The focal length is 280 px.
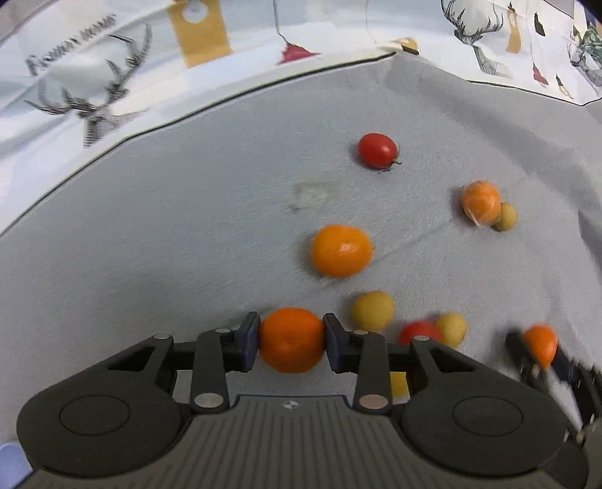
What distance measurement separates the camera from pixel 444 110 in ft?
0.82

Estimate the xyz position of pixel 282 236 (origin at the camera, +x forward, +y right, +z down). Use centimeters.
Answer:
(20.0, -0.8, -1.1)

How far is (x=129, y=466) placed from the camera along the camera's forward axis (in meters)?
0.03

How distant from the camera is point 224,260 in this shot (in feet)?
0.63

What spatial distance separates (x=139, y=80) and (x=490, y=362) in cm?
47.0

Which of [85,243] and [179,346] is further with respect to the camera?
[85,243]

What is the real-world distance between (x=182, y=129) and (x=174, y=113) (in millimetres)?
28

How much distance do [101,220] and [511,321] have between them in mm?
360

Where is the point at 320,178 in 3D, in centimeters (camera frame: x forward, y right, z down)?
(22.0, 2.1, -5.9)

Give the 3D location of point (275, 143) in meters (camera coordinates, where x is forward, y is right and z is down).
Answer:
(0.231, -0.015, -0.094)

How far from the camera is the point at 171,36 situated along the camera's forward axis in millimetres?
240

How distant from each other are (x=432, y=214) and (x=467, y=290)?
2.71 inches

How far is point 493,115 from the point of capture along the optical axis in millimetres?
235

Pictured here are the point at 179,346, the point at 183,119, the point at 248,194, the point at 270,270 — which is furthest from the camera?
the point at 183,119

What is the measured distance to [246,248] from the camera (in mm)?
197

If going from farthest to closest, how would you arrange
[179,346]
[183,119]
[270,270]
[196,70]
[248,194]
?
[196,70]
[183,119]
[248,194]
[270,270]
[179,346]

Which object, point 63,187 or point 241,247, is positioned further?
point 63,187

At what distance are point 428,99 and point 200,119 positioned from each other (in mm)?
245

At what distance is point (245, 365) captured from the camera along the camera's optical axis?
97 millimetres

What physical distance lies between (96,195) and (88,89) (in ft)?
0.56

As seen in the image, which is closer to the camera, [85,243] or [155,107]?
[85,243]

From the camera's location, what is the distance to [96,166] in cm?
22.6

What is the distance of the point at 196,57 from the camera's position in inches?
10.89
